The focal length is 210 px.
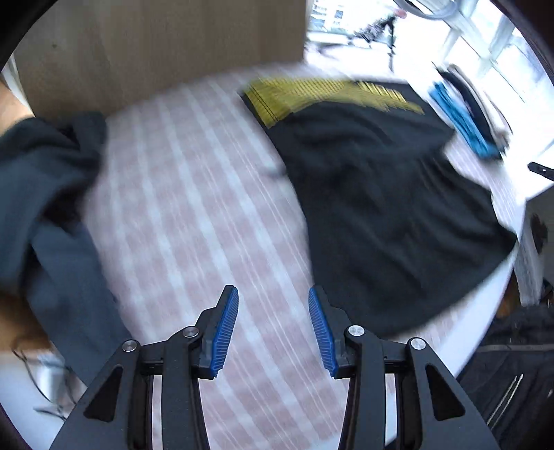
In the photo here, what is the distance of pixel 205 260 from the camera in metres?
0.199

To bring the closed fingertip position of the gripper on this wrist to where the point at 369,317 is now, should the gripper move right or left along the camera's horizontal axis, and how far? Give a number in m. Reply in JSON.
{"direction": "right", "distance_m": 0.096}

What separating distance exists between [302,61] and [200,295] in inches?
17.97

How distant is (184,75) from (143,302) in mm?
347

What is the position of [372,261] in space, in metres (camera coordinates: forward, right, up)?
(0.205, 0.103, -0.030)

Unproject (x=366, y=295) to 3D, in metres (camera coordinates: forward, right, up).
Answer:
(0.194, 0.094, -0.063)

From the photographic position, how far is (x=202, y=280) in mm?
192

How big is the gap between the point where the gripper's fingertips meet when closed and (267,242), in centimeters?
8.5

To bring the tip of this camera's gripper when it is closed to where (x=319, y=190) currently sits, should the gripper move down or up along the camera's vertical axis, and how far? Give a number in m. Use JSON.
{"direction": "up", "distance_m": 0.081}

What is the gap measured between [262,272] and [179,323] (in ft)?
0.316

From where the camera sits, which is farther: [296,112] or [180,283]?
[296,112]

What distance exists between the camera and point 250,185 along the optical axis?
230mm

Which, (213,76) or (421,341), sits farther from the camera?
(213,76)

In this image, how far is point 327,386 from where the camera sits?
169mm

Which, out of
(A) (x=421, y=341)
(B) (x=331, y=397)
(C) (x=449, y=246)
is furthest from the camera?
(C) (x=449, y=246)

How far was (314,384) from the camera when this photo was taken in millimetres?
169

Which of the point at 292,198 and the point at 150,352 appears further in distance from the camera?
the point at 292,198

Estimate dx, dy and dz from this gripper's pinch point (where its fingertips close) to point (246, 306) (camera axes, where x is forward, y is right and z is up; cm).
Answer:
(5.9, -2.6, -3.5)

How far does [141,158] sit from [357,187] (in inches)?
10.88

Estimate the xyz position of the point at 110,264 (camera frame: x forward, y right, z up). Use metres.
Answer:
(0.181, -0.180, -0.035)

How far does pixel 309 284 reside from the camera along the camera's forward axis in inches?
7.92

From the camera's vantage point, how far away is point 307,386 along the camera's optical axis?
16.8 centimetres

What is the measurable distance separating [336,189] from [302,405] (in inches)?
9.28

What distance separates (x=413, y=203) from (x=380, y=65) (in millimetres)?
475

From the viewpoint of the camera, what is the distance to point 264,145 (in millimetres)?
249

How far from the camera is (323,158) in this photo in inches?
9.52

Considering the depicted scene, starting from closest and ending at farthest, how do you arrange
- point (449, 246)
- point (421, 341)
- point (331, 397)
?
point (421, 341) < point (331, 397) < point (449, 246)
